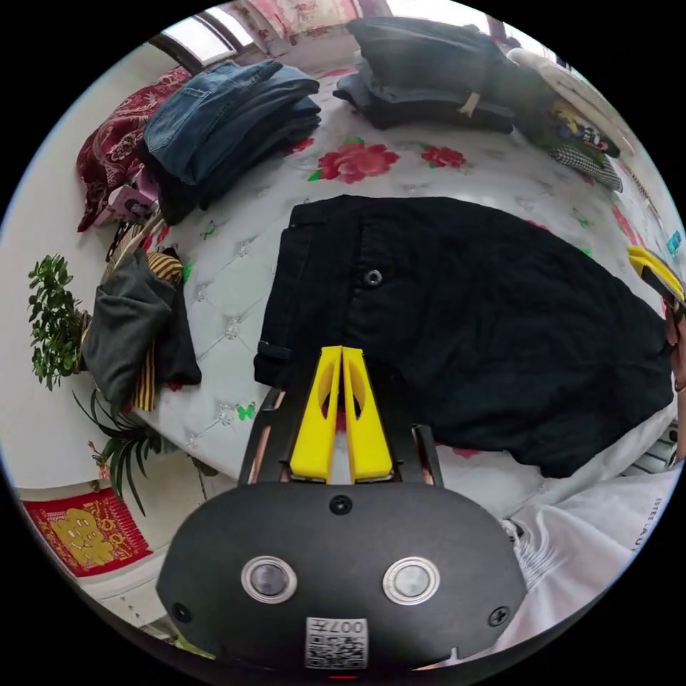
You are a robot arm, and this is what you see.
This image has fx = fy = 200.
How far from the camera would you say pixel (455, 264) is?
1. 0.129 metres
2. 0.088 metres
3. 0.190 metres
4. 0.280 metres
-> 3
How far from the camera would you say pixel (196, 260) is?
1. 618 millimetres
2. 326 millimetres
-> 2
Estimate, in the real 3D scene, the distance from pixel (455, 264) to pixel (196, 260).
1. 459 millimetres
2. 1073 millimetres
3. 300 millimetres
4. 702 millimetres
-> 1
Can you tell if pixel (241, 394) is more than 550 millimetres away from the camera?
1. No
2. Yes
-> 1
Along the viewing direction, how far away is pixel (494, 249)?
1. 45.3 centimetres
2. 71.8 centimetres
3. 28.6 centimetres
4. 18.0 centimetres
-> 4
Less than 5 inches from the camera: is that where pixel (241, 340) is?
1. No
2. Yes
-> 1
